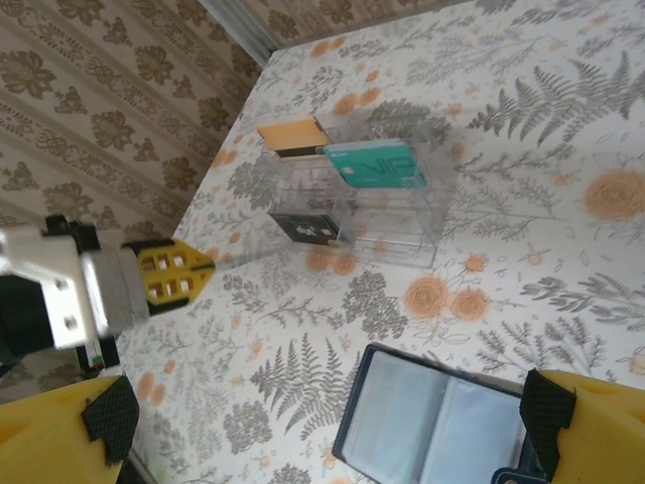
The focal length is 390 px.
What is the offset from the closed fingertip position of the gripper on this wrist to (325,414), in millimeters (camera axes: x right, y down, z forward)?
(-2, 130, 282)

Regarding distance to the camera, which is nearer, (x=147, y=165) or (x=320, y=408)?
(x=320, y=408)

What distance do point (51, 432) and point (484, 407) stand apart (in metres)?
0.291

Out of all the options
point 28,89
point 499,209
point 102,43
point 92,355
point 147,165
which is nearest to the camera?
point 92,355

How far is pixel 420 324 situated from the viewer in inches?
14.05

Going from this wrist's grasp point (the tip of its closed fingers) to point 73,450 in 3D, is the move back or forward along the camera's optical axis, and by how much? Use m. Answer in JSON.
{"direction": "back", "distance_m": 0.022}

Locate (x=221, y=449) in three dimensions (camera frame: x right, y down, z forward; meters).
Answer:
(-0.115, 0.229, 0.431)

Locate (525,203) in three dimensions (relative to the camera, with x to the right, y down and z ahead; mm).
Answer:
(178, -34, 347)

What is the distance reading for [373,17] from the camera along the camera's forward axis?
25.61 inches

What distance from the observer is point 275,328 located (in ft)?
1.512

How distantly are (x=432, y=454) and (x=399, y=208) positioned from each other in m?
0.238

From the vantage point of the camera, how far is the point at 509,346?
0.306 metres

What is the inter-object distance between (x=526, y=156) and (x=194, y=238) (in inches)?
19.90

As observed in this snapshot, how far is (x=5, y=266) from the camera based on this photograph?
180 millimetres

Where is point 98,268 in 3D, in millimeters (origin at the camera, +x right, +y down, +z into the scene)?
(-112, 13, 193)

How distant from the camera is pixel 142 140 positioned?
2.312ft

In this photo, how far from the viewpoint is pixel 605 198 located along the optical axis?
1.020 ft

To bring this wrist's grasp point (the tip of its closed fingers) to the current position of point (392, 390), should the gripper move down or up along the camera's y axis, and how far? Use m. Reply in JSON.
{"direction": "down", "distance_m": 0.091}

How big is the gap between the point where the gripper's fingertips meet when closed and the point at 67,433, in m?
0.053

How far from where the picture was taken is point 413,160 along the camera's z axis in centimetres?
33.8

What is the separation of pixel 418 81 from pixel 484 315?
0.316 m

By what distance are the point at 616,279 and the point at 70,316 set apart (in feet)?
1.147

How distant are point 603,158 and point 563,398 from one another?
0.323 meters

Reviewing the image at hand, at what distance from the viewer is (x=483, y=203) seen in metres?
0.372

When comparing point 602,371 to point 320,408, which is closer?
point 602,371

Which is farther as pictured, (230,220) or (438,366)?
(230,220)

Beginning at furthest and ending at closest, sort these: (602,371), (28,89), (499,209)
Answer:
(28,89) → (499,209) → (602,371)
